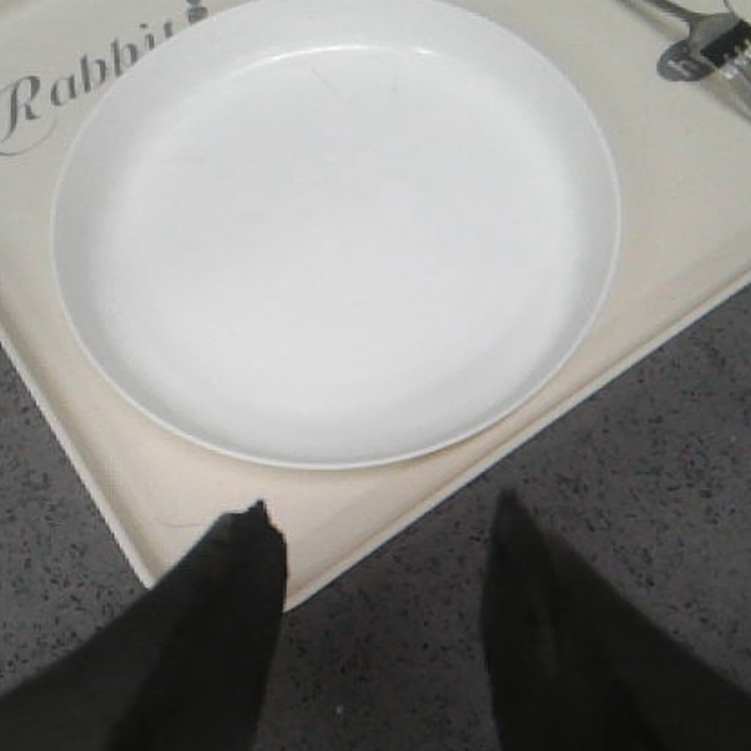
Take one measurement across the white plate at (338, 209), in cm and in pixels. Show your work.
Actual span ~ 18.4 cm
Opposite edges: (53, 228), (617, 228)
Span in pixels = 617 - 53 = 564 px
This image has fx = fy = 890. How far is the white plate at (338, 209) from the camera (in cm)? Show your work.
Depth = focal length * actual span / span in pixels = 890 * 18.4 / 564 = 29.0 cm
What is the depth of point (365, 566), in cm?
26.4
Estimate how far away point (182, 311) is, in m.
0.297
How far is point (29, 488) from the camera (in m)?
0.277
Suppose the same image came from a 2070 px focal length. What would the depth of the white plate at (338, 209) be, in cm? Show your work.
Depth = focal length * actual span / span in pixels = 2070 * 18.4 / 564 = 67.5 cm
